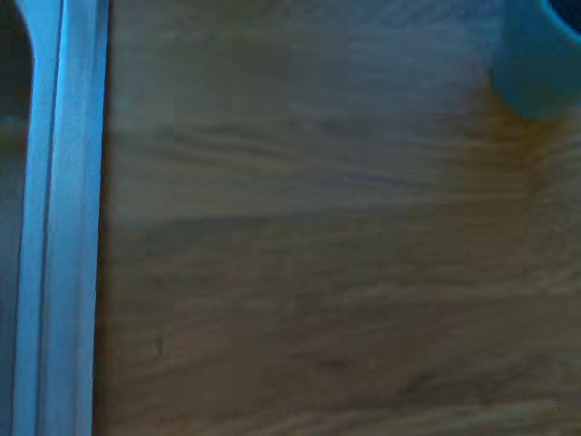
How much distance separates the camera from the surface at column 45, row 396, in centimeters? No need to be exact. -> around 27 cm
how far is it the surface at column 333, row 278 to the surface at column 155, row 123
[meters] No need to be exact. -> around 0.13 m
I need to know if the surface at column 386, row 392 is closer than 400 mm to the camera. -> yes
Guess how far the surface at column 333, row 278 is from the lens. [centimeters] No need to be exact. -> around 30 cm
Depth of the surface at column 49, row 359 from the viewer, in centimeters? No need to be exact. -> around 28 cm
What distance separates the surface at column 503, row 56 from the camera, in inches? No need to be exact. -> around 11 in
